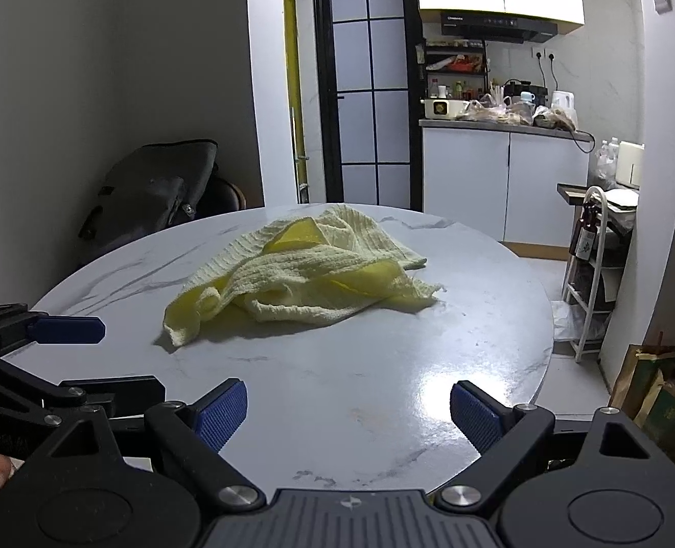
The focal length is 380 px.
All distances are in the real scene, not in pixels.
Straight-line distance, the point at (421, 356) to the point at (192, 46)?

approx. 1.049m

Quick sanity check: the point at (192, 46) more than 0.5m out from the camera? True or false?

true

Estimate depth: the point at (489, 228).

approx. 2.067m

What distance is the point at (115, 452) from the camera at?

approx. 0.061m

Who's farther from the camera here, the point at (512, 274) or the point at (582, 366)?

the point at (582, 366)

